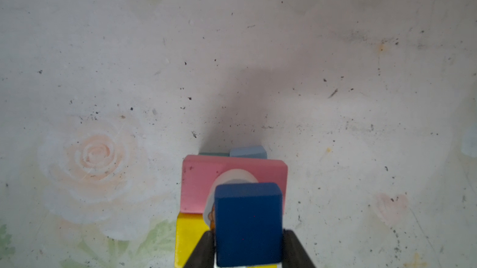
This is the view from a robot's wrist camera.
A grasp on the dark blue cube at (248,204) requires a jaw opening of about 0.03 meters.
From the lens, the dark blue cube at (248,204) is about 0.09 meters away.
